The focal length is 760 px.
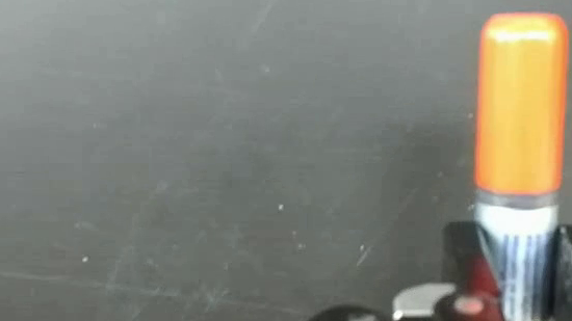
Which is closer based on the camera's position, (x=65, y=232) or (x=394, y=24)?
(x=394, y=24)

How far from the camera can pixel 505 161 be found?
158 millimetres

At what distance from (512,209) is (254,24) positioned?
10.9cm

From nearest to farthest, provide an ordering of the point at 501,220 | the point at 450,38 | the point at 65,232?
the point at 501,220, the point at 450,38, the point at 65,232

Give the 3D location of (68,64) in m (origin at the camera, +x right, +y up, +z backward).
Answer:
(-0.065, 0.029, -0.244)

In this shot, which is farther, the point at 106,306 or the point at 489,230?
the point at 106,306

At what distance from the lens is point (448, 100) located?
23.4 cm

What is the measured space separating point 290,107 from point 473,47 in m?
0.059

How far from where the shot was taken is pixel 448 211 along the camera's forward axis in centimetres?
24.0

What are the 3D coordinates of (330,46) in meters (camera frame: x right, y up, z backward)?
(0.014, 0.035, -0.235)

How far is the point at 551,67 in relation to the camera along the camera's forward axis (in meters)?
0.154

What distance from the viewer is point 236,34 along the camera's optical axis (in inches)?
9.35

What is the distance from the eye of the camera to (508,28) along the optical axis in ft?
0.509

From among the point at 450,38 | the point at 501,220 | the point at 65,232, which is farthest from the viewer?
the point at 65,232

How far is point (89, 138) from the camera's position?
0.248m

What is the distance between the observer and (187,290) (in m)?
0.253

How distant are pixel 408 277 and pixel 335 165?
4.4 centimetres

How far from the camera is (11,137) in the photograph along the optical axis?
25.0 centimetres

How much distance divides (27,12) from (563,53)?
0.531 feet

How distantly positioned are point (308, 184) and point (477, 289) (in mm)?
113

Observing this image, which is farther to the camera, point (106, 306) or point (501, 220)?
point (106, 306)

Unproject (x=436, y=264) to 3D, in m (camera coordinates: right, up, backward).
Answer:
(0.049, -0.034, -0.243)

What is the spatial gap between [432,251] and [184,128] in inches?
3.45
